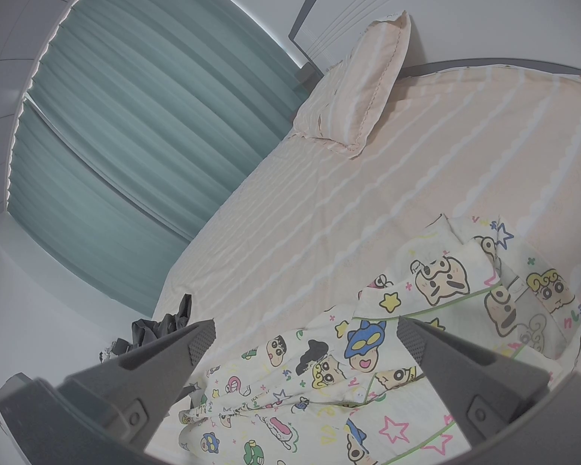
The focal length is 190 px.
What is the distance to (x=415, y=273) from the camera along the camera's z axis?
0.554 ft

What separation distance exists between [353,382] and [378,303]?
0.087 metres

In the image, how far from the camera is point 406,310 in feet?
0.530

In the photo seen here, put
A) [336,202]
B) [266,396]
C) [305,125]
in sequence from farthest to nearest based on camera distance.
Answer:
[305,125], [336,202], [266,396]

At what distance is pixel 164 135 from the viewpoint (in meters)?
1.266

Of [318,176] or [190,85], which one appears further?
[190,85]

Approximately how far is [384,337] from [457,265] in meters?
0.092

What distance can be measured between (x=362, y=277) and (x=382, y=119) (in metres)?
0.433

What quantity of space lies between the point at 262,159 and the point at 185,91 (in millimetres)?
817

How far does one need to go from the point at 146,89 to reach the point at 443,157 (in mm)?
1841

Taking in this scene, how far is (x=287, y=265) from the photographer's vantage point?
37.7 cm

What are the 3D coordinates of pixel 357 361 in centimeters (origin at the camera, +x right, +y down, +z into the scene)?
(6.1, 12.0, 15.3)

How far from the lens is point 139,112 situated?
44.30 inches

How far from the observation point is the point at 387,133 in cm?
38.3

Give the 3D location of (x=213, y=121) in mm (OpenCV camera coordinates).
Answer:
(-606, -843, 1307)

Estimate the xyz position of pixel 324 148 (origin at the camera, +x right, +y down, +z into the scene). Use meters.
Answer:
(0.106, -0.266, 0.574)

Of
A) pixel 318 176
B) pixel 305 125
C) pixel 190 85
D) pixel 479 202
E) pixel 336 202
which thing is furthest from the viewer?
pixel 190 85

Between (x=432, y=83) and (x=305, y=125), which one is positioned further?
(x=305, y=125)

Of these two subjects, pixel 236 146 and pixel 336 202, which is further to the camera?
pixel 236 146

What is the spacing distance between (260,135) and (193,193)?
747 mm

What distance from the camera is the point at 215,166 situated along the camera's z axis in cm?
148.4

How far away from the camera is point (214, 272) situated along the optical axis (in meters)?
0.660

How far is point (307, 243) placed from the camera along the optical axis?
0.372 metres
